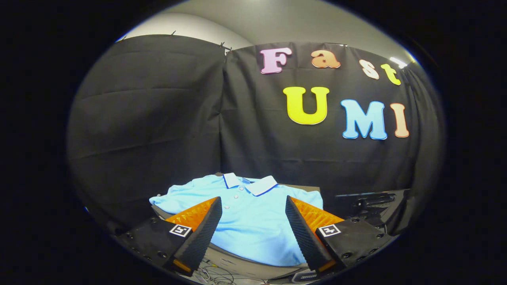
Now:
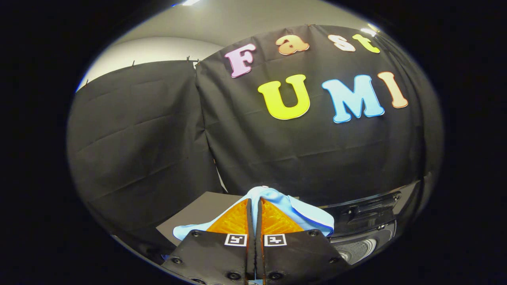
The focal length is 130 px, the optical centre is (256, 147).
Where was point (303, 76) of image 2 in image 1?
[327, 90]
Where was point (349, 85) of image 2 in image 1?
[363, 108]
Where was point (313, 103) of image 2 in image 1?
[329, 115]
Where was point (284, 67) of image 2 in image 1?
[313, 77]
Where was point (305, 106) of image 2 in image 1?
[322, 117]
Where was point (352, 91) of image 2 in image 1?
[365, 113]
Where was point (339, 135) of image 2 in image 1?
[344, 149]
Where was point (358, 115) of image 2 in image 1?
[364, 135]
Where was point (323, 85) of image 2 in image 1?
[342, 102]
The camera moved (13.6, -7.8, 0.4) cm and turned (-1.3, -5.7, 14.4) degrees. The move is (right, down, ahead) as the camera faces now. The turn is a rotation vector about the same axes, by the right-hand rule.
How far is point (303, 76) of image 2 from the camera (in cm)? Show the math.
Match in image 1: (327, 90)
Lens distortion: too large to triangulate
Depth ≈ 65.7 cm
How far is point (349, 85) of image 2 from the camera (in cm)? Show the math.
Match in image 1: (363, 108)
Lens distortion: too large to triangulate
Depth ≈ 53.6 cm
